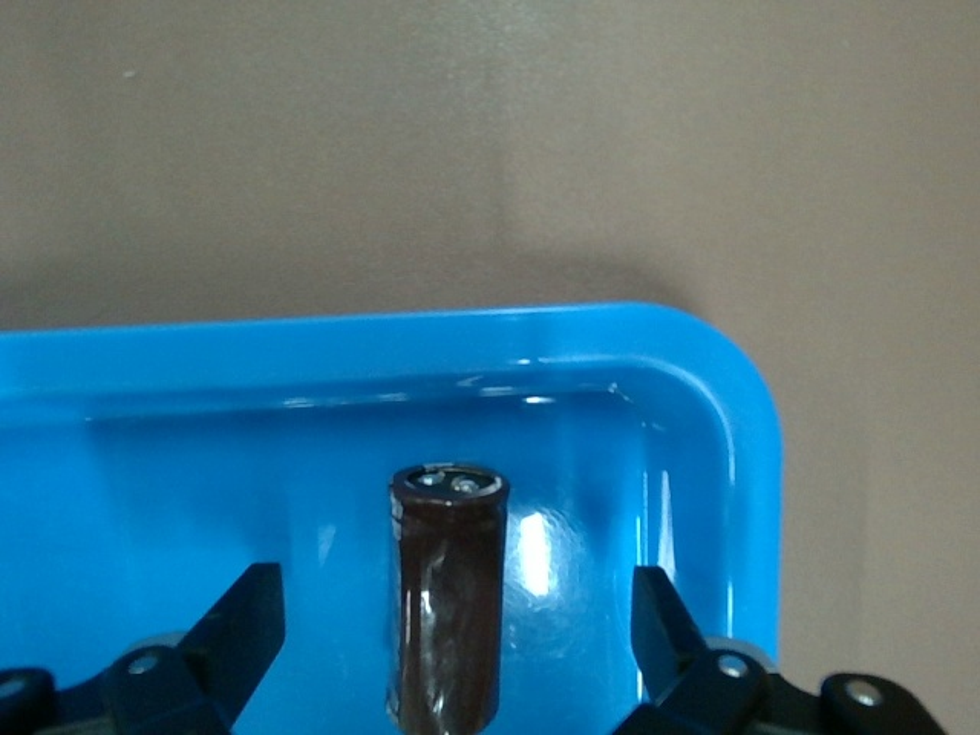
Tell me how far into the scene the dark brown cylindrical capacitor @ x=447, y=506 sits, measured from the camera. (Unit: mm)
135
Tell me how far into the scene the blue tray @ x=175, y=455 sits, measured from the camera. (Unit: mm)
155
What planar nudge makes the fingers point straight at the dark brown cylindrical capacitor @ x=447, y=506 (mm)?
0 left, 35 up
What's the vertical misalignment between the gripper heading and the blue tray @ x=175, y=455, seen in the wrist cam (mm)?
42 up
Left or right of the claw is the blue tray @ x=175, y=455?
left
